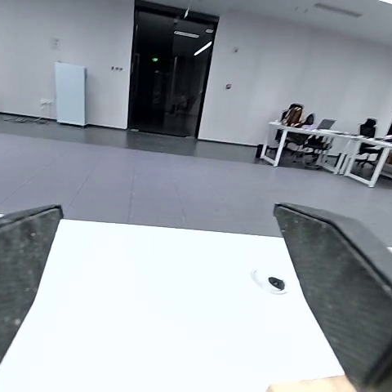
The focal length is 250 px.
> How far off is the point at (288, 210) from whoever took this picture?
3.5 inches.
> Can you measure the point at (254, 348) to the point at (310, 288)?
10.5 inches.
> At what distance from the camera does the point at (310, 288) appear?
3.0 inches.
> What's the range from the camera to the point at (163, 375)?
9.5 inches.
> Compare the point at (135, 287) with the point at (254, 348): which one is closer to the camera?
The point at (254, 348).
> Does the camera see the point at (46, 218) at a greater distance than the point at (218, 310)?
No.
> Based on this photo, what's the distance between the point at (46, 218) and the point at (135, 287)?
11.7 inches.
